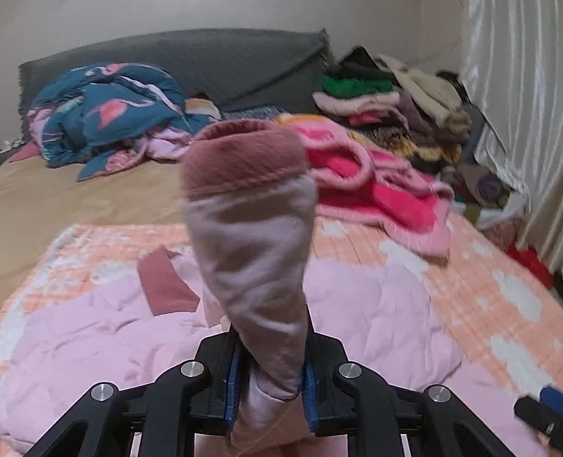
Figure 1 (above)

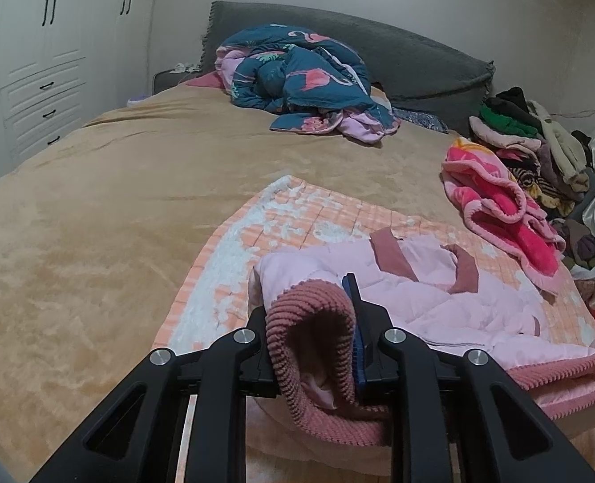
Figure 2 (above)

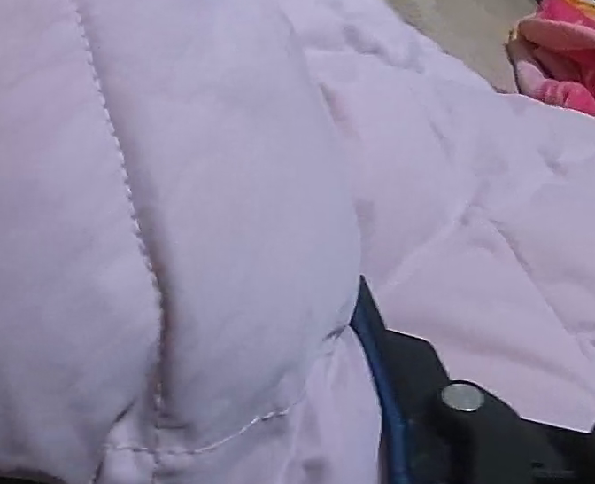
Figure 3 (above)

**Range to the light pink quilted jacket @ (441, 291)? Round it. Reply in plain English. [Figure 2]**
The light pink quilted jacket @ (441, 291) sits 0.36 metres from the camera.

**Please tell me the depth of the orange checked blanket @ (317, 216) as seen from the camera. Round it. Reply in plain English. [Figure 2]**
From where the picture was taken, the orange checked blanket @ (317, 216) is about 0.58 metres away.

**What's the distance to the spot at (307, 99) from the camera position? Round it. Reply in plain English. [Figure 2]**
The spot at (307, 99) is at a depth of 0.96 metres.

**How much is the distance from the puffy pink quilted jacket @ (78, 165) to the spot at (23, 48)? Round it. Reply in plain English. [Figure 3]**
The estimated distance from the spot at (23, 48) to the puffy pink quilted jacket @ (78, 165) is 0.02 metres.

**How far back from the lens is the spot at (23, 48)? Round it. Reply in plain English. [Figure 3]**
The spot at (23, 48) sits 0.06 metres from the camera.

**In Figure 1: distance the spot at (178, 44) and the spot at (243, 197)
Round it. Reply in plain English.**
The Euclidean distance from the spot at (178, 44) to the spot at (243, 197) measures 1.99 metres.

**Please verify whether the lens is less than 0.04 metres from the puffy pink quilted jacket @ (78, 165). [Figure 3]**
No.

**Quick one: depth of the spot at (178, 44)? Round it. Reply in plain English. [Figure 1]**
The camera is separated from the spot at (178, 44) by 1.53 metres.

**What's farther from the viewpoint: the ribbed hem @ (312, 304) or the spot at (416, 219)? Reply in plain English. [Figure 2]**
Seen from the camera, of the ribbed hem @ (312, 304) and the spot at (416, 219) the further one is the spot at (416, 219).

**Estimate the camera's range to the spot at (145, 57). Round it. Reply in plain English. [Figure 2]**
The distance from the camera to the spot at (145, 57) is 1.86 metres.

